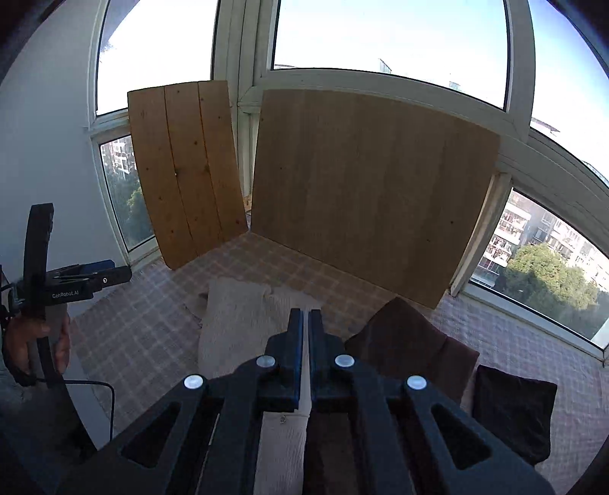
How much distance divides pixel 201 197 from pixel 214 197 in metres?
0.04

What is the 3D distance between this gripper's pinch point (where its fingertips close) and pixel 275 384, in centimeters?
6.2

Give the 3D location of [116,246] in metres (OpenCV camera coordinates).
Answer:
(-0.426, -0.019, 0.398)

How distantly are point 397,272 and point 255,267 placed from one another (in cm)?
29.2

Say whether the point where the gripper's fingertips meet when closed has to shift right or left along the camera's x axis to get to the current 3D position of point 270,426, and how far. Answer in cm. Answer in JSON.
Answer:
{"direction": "left", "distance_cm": 5.0}

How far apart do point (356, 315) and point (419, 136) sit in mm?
344

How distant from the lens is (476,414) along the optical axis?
0.737 ft

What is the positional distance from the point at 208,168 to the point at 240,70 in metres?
0.31

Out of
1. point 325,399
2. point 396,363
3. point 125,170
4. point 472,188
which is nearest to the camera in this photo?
point 325,399

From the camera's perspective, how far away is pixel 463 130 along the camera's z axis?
30.6 cm

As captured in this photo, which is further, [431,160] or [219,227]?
[219,227]

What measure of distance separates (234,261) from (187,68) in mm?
537

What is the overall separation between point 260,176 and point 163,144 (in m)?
0.28

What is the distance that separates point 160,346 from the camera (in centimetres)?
31.8

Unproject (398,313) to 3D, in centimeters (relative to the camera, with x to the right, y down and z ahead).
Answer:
(13.7, 8.8, 32.6)

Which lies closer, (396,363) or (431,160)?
(396,363)

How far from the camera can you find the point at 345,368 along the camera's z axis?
2.77 inches

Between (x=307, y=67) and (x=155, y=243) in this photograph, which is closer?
(x=307, y=67)

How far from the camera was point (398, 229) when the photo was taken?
47.1cm

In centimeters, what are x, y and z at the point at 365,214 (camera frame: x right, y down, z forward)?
(12.8, -8.8, 49.7)

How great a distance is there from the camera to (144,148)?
0.36m

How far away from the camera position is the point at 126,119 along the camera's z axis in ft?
1.08

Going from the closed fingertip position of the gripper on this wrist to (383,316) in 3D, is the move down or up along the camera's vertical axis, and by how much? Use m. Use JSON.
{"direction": "down", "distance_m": 0.055}

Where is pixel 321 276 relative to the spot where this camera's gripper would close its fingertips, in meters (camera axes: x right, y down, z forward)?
(0.026, 0.005, 0.327)

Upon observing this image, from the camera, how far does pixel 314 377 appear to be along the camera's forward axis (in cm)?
7.1

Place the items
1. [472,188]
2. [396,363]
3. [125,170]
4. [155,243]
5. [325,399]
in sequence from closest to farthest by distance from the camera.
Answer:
[325,399]
[396,363]
[472,188]
[125,170]
[155,243]

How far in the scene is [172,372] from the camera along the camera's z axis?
0.941 feet
